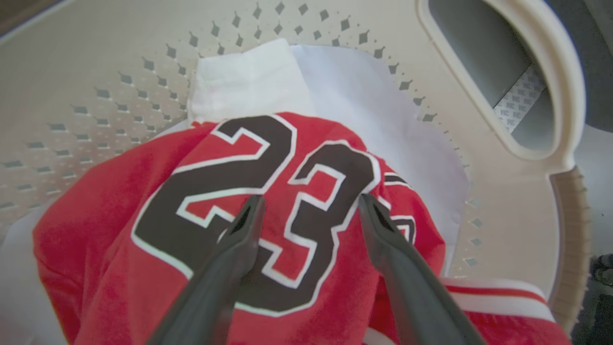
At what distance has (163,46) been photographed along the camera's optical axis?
4.59 inches

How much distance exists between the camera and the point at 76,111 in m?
0.11

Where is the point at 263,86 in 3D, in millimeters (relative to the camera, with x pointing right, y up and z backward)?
(-31, 67, -162)

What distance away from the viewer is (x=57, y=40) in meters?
0.08

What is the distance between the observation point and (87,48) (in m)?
0.09

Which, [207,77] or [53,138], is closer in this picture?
[53,138]

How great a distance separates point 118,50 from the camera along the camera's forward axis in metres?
0.10

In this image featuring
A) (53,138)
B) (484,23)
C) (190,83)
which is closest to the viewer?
(53,138)

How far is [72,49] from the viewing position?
0.293ft

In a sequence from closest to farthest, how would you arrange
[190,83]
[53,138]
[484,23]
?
[53,138], [190,83], [484,23]

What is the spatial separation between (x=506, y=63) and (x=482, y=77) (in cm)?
4.1

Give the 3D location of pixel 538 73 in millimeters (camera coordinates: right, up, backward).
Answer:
(294, 141, -284)

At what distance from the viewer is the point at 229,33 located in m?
0.14

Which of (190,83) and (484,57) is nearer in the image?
(190,83)

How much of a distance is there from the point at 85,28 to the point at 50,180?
0.09 m

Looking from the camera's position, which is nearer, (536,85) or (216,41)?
(216,41)

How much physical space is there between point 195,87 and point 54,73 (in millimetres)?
72

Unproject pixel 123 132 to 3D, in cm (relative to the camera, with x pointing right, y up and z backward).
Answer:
(-11.5, 3.2, -14.2)

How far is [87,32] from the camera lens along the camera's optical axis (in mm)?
89

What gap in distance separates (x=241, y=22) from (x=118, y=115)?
8.9 cm

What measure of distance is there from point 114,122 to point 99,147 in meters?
0.02

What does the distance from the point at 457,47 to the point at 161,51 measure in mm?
325

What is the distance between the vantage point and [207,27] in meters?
0.12
